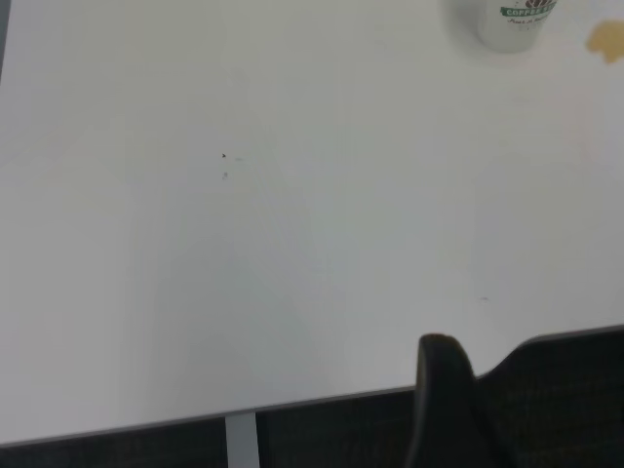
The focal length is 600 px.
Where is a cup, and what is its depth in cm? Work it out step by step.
Position in the image: (507, 24)
Endpoints: (478, 26), (541, 26)
Size in pixels = 541 − 478 = 63 px
Actual size ≈ 6.0 cm
Depth = focal length × actual size ÷ size in pixels = 600 × 6.0 ÷ 63 = 57.1 cm
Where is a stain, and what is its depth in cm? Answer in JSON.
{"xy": [606, 38], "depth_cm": 60.7}
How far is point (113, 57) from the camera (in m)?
0.60
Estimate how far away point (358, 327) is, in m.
0.48
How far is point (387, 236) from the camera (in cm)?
51.3
